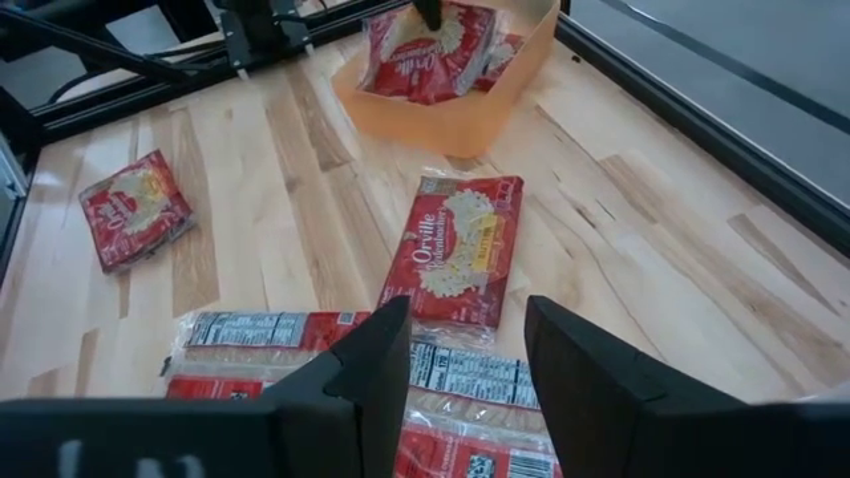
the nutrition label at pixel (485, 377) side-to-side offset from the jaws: 2.8 cm to the right
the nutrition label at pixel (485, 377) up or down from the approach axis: down
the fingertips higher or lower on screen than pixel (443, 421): higher
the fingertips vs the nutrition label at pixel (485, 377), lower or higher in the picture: higher
